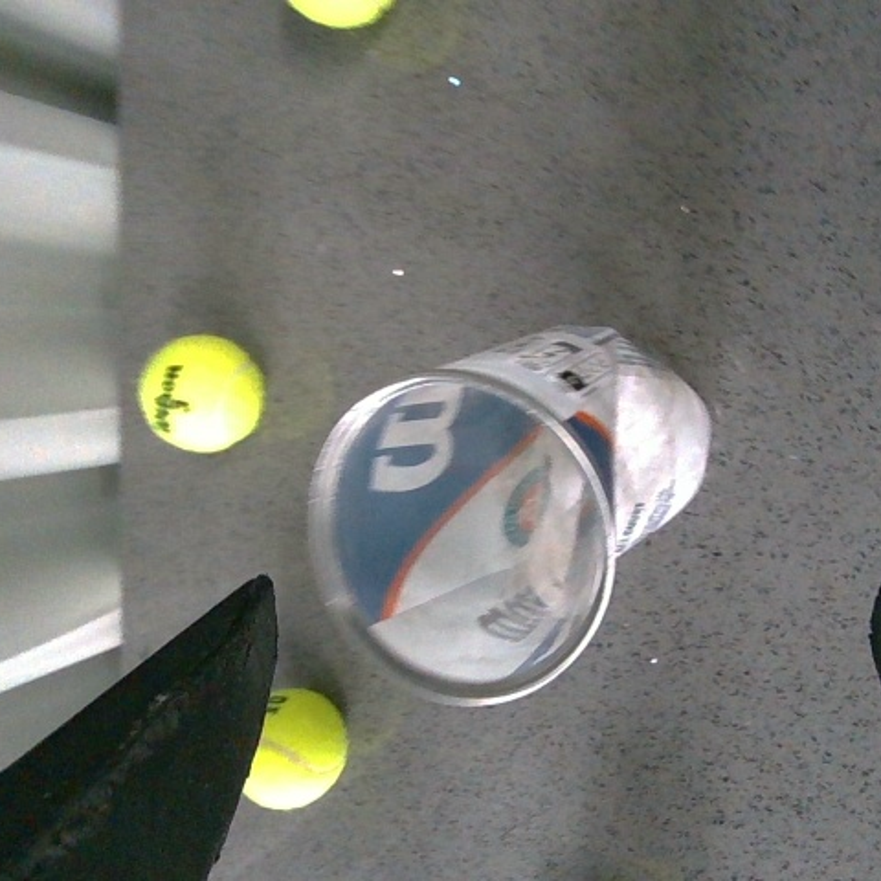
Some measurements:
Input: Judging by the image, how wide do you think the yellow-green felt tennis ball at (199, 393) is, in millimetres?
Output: about 68 mm
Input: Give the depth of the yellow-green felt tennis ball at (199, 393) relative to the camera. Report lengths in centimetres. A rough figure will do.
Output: about 40 cm
